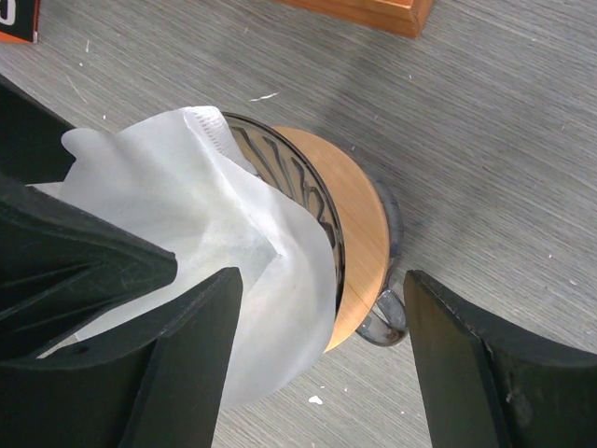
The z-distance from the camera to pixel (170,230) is 14.4 centimeters.
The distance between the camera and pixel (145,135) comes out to 13.1 centimeters.
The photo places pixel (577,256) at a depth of 24.5 centimeters.
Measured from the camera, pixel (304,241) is 12.3 centimeters away.
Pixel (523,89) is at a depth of 25.2 centimeters.
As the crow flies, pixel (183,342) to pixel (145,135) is 6.9 centimeters.
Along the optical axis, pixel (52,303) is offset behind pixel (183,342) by 3.6 centimeters.
